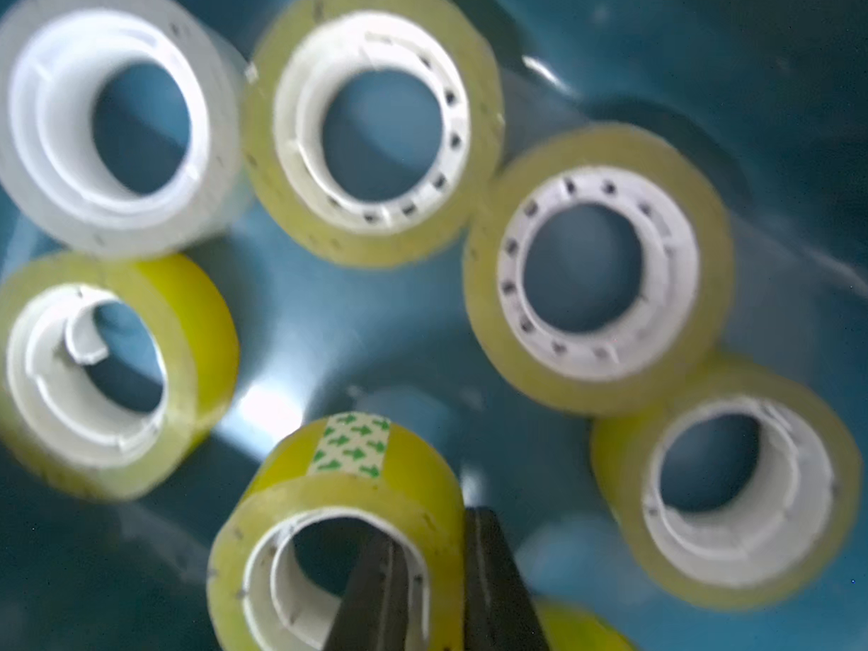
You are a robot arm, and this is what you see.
1. What would you say the width of the glossy yellowish tape roll at 739,556 is?
(A) 1.0 inches
(B) 1.8 inches
(C) 6.2 inches
(D) 3.3 inches
(B) 1.8 inches
